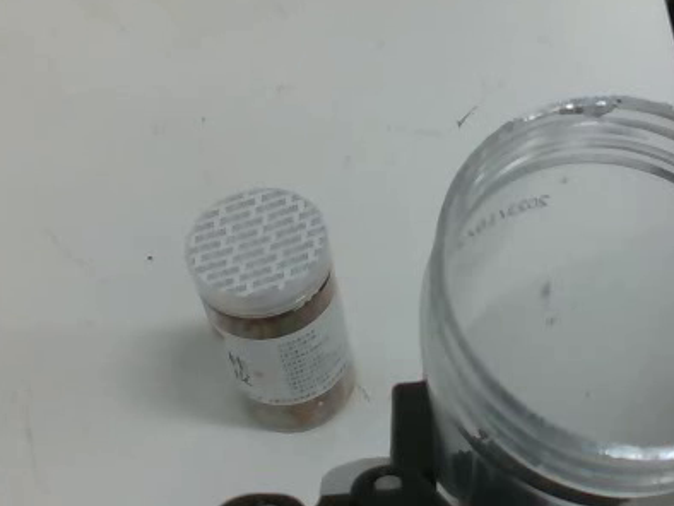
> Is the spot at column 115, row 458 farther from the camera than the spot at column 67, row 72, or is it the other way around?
spot at column 67, row 72
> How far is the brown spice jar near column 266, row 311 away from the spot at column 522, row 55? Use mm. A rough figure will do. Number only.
327
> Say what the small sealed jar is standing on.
A white surface.
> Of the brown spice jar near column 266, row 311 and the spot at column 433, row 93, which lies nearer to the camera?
brown spice jar near column 266, row 311
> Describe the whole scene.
A small jar with brownish contents, a printed white seal on top and a white label stands on a white surface. To its right is a larger clear, open container with a threaded rim, partly cut off by the edge of the photo. Black parts, probably of the gripper, show at the bottom.
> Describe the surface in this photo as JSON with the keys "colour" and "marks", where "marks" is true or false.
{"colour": "white", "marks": true}
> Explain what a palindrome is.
A palindrome is a word or phrase that reads the same forwards and backwards, such as "level".
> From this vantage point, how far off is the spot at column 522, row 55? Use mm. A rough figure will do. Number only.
695
